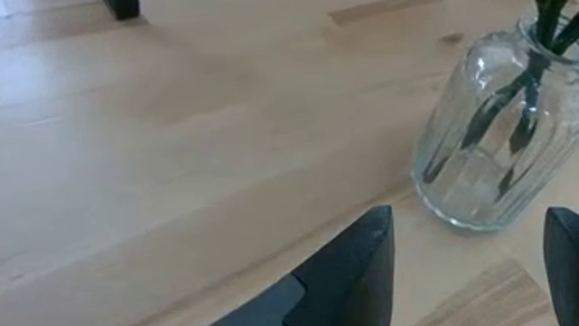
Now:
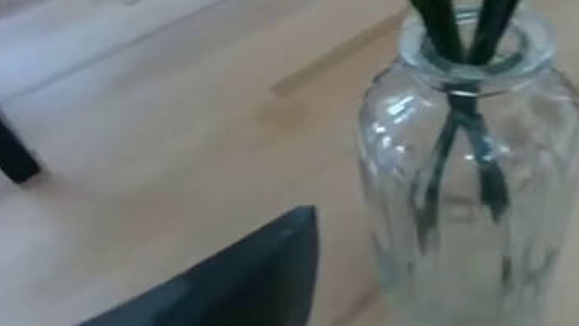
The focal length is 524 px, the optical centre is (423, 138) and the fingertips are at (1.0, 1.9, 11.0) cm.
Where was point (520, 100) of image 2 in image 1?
[566, 85]
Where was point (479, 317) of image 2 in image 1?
[472, 213]
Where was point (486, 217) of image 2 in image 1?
[508, 147]
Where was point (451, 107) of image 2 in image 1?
[528, 68]
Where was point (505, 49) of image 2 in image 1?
[571, 51]
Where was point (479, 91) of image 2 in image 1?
[549, 67]
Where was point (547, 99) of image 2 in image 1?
out of view
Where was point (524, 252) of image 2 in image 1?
[520, 179]
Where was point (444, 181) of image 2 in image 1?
[501, 112]
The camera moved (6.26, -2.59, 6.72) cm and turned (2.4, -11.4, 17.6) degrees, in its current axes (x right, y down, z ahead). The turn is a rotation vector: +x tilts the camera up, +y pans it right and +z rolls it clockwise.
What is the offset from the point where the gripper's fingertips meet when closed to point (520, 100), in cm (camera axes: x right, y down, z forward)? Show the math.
Same point in image 1: (566, 85)
Lens distortion: small
Without the rotation = (566, 85) rotated by (-2.4, 11.4, -17.6) degrees = (661, 44)
Parallax in x = 661 - 520 = 141 px
Pixels from centre = 661 - 423 = 238 px
Depth = (focal length · move right - pixels from centre · move ahead) / parallax = (524 · 6.26 - 238 · 6.72) / 141 = (3280.24 - 1599.36) / 141 = 1680.88 / 141 = 11.9 cm
Right of the camera = (x - centre x) · depth / focal length = (520 - 423) · 11.9 / 524 = 2.2 cm
Down from the camera = (y - centre y) · depth / focal length = (100 - 138) · 11.9 / 524 = -0.9 cm
From the fingertips = (right, down, depth) - fingertips = (2.2, -0.9, 11.9) - (1.0, 1.9, 11.0) = (1.2, -2.8, 0.9) cm
Would the fingertips close on that exact spot? no
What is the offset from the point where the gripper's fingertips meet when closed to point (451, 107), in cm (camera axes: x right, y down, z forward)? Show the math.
Same point in image 1: (528, 68)
Lens distortion: small
Without the rotation = (528, 68) rotated by (-2.4, 11.4, -17.6) degrees = (615, 40)
Parallax in x = 615 - 451 = 164 px
Pixels from centre = 615 - 423 = 192 px
Depth = (focal length · move right - pixels from centre · move ahead) / parallax = (524 · 6.26 - 192 · 6.72) / 164 = (3280.24 - 1290.24) / 164 = 1990 / 164 = 12.1 cm
Right of the camera = (x - centre x) · depth / focal length = (451 - 423) · 12.1 / 524 = 0.6 cm
Down from the camera = (y - centre y) · depth / focal length = (107 - 138) · 12.1 / 524 = -0.7 cm
From the fingertips = (right, down, depth) - fingertips = (0.6, -0.7, 12.1) - (1.0, 1.9, 11.0) = (-0.4, -2.6, 1.1) cm
Would the fingertips close on that exact spot? no
